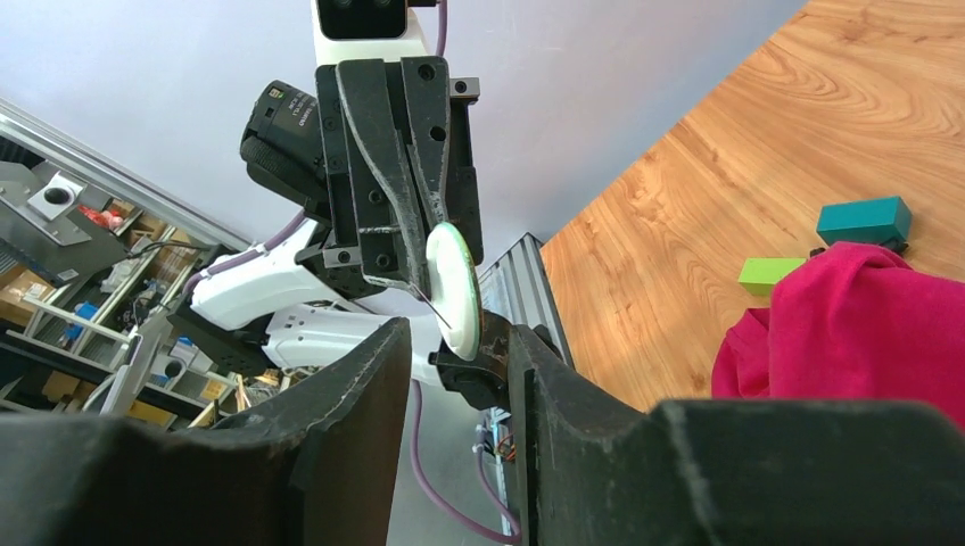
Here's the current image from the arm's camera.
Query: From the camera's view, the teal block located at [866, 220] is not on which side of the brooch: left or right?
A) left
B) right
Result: A
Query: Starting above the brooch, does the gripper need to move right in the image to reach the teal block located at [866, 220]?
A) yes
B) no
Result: A
